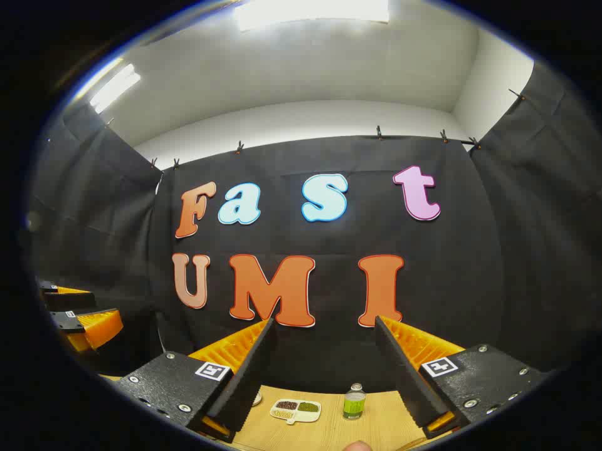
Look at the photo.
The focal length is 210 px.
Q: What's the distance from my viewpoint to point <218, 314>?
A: 72.9cm.
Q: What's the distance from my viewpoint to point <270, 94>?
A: 184.1cm.
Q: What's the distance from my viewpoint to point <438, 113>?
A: 173.6cm.
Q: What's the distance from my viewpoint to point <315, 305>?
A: 66.9cm.
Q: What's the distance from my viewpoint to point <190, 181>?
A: 101.3cm.
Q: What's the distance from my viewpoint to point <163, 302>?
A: 74.2cm.
